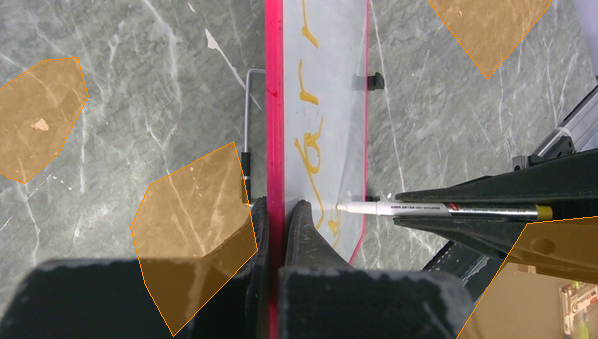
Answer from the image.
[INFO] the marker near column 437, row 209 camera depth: 19.2 cm
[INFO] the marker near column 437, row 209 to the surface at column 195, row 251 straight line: 25.5 cm
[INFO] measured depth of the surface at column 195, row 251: 33.4 cm
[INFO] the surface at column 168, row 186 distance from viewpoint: 31.9 cm
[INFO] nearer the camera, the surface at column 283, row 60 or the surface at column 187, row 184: the surface at column 283, row 60
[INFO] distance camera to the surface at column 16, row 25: 26.2 cm
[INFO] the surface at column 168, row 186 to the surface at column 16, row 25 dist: 18.8 cm
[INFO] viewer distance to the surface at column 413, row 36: 41.9 cm
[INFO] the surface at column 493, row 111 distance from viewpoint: 49.0 cm
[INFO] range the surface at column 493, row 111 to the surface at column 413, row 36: 19.6 cm
